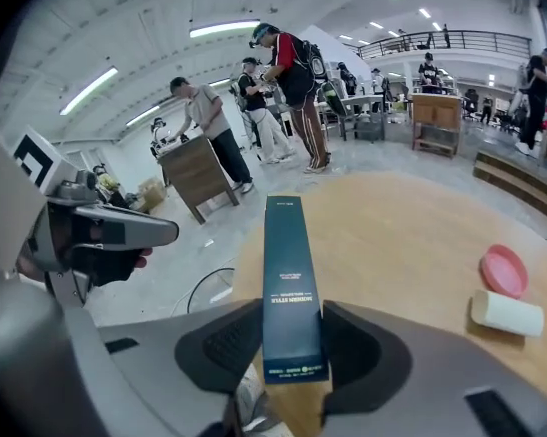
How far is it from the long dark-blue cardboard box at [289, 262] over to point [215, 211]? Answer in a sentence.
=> The distance from the long dark-blue cardboard box at [289, 262] to point [215, 211] is 1.67 metres.
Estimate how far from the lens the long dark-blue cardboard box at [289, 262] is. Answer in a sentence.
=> The distance between the camera and the long dark-blue cardboard box at [289, 262] comes out to 0.11 metres.
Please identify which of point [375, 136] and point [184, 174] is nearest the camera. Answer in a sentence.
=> Checking point [375, 136] against point [184, 174], the one with less depth is point [184, 174].
